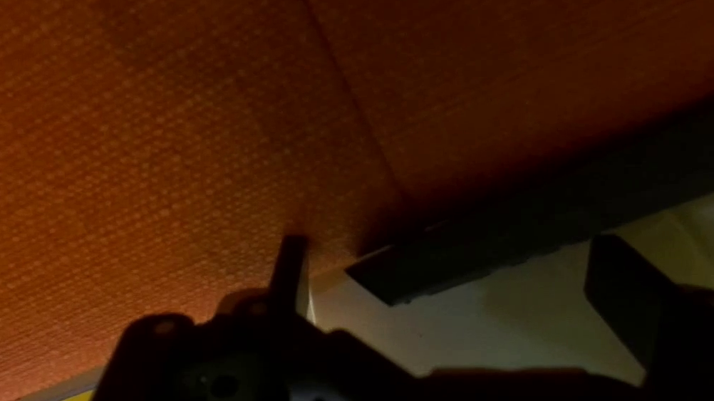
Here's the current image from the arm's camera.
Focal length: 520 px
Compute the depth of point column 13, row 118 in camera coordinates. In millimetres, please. I'd say 133 millimetres.
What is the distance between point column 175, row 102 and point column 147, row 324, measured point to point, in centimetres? Straight line: 5.5 centimetres.
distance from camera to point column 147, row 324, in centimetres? 10.6 centimetres.
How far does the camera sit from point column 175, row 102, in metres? The camera is 0.130 metres from point column 175, row 102.
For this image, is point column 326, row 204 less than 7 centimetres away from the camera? no
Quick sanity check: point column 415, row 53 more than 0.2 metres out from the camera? no
